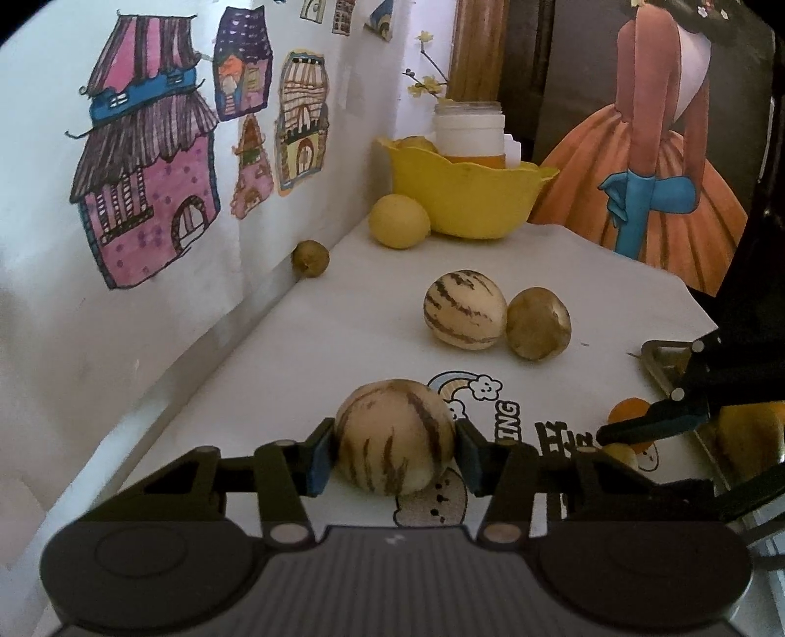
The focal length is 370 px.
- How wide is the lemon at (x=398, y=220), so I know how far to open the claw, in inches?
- Roughly 2.5 inches.
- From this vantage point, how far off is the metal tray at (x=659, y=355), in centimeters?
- The metal tray at (x=659, y=355) sits about 24.7 centimeters away.
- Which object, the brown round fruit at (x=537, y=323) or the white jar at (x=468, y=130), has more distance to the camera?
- It's the white jar.
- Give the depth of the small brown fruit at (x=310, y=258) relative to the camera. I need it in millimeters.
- It's about 275 millimeters away.
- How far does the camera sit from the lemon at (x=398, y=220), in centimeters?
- Close to 34.2 centimeters.
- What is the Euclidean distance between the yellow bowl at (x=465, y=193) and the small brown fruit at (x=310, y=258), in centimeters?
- About 17.7 centimeters apart.
